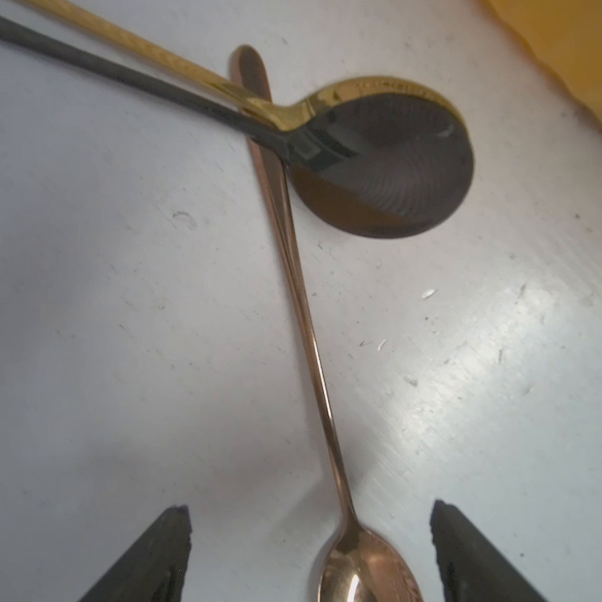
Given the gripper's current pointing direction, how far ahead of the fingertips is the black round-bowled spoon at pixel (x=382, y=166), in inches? 1.8 in
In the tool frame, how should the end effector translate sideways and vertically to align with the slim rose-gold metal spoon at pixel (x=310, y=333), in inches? right by 0.3 in, up by 1.2 in
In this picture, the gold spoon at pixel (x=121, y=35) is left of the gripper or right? left
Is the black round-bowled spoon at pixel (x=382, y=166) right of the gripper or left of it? right
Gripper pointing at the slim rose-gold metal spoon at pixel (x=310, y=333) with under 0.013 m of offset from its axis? no
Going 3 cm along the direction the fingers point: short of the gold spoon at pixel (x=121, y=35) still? yes
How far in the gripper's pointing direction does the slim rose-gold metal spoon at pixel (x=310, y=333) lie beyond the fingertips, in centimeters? 4.2 cm
